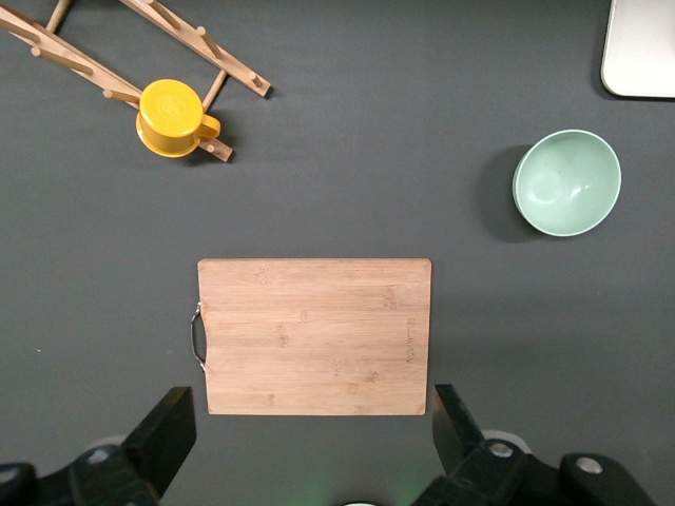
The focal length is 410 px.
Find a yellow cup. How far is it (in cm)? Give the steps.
Location: (172, 121)
Endpoints: (146, 88), (194, 149)
Size in pixels = √((194 - 146)² + (149 - 88)²) = 78 px
Real size ≈ 9.1 cm
Depth = focal length · real size / size in pixels = 410 · 9.1 / 78 = 47.8 cm
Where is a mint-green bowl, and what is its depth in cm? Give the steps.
Location: (567, 176)
Endpoints: (532, 147), (603, 218)
Size in pixels = √((603 - 532)² + (218 - 147)²) = 100 px
Real size ≈ 13.0 cm
Depth = focal length · real size / size in pixels = 410 · 13.0 / 100 = 53.3 cm
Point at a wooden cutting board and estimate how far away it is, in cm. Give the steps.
Location: (314, 336)
Endpoints: (206, 337), (428, 337)
Size in pixels = 428 - 206 = 222 px
Real size ≈ 32.7 cm
Depth = focal length · real size / size in pixels = 410 · 32.7 / 222 = 60.4 cm
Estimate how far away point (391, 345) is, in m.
0.599
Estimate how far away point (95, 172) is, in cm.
57.4
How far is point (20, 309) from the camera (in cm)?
60.8
